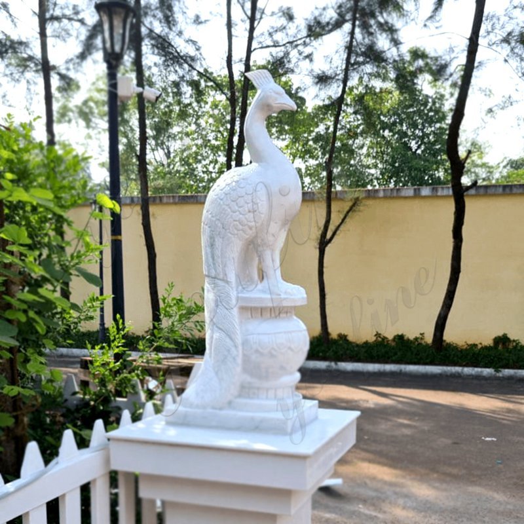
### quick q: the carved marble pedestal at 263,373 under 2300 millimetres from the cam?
No.

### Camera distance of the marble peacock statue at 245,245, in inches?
125.9 inches.

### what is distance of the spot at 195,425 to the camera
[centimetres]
310.5 centimetres.

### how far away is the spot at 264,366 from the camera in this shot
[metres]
3.121 metres.

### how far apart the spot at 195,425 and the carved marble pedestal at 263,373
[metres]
0.289 metres.

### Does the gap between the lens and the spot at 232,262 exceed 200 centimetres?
Yes.

